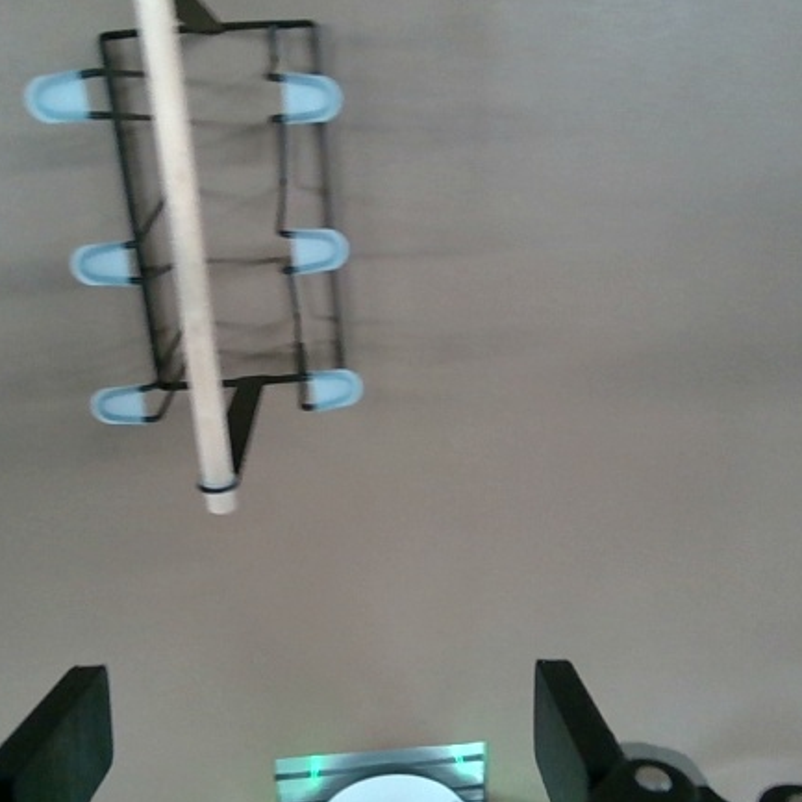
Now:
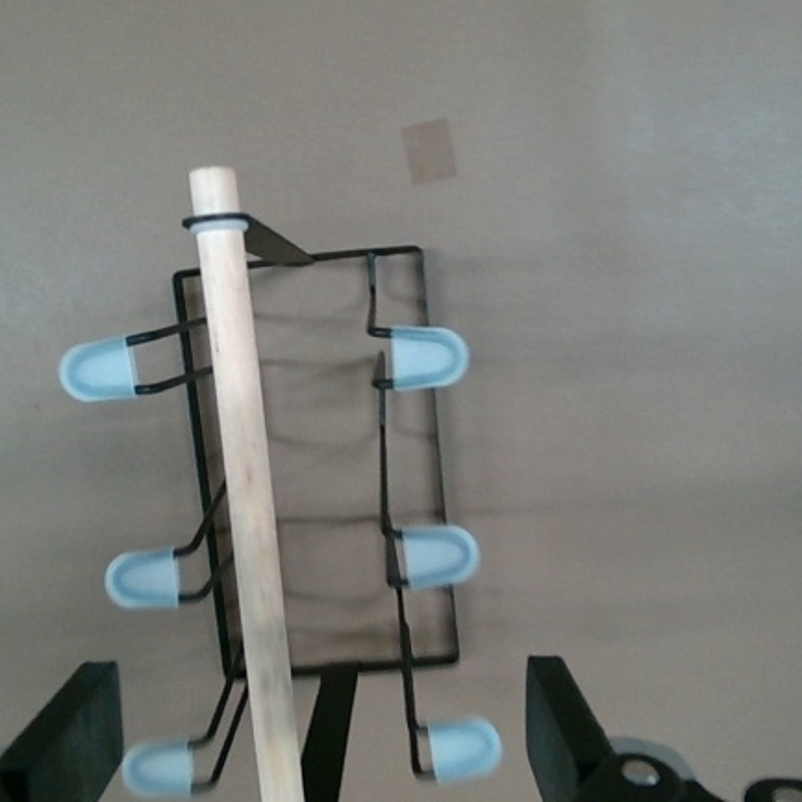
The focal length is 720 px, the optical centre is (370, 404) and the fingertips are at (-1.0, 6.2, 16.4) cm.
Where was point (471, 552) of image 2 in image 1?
[343, 248]
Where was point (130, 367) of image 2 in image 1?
[83, 97]
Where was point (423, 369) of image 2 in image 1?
[308, 107]
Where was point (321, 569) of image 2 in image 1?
[234, 302]
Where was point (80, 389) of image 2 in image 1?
[43, 112]
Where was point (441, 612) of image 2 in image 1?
[331, 337]
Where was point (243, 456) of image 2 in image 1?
[175, 162]
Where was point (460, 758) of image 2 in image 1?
[334, 395]
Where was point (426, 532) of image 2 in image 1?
[310, 233]
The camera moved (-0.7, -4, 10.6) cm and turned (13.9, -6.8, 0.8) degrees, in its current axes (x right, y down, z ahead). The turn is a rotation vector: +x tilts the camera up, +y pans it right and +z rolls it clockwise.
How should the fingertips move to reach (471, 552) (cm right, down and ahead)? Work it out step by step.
In image 1: (343, 248)
Lens distortion: small
Corrected for the turn = (343, 248) rotated by (-13.9, 6.8, -0.8) degrees = (428, 425)
Shift in y = 425 - 552 = -127 px
Pixels from centre = 425 - 404 = 21 px
Depth = (focal length × move down - pixels from centre × move ahead) / shift = (720 × (-4) - 21 × 10.6) / (-127) = (-2880 - 222.6) / (-127) = -3102.6 / (-127) = 24.4 cm
Right of the camera = (x - centre x) × depth / focal length = (471 - 370) × 24.4 / 720 = 3.4 cm
Down from the camera = (y - centre y) × depth / focal length = (552 - 404) × 24.4 / 720 = 5.0 cm
From the fingertips = (right, down, depth) - fingertips = (3.4, 5.0, 24.4) - (-1.0, 6.2, 16.4) = (4.4, -1.2, 8.0) cm
Between the fingers? no
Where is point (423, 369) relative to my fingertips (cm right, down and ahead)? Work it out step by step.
In image 1: (308, 107)
Lens distortion: small
Corrected for the turn = (308, 107) rotated by (-13.9, 6.8, -0.8) degrees = (393, 297)
Shift in y = 297 - 369 = -72 px
Pixels from centre = 297 - 404 = -107 px
Depth = (focal length × move down - pixels from centre × move ahead) / shift = (720 × (-4) - (-107) × 10.6) / (-72) = (-2880 - (-1134.2)) / (-72) = -1745.8 / (-72) = 24.2 cm
Right of the camera = (x - centre x) × depth / focal length = (423 - 370) × 24.2 / 720 = 1.8 cm
Down from the camera = (y - centre y) × depth / focal length = (369 - 404) × 24.2 / 720 = -1.2 cm
From the fingertips = (right, down, depth) - fingertips = (1.8, -1.2, 24.2) - (-1.0, 6.2, 16.4) = (2.8, -7.4, 7.8) cm
Between the fingers? no
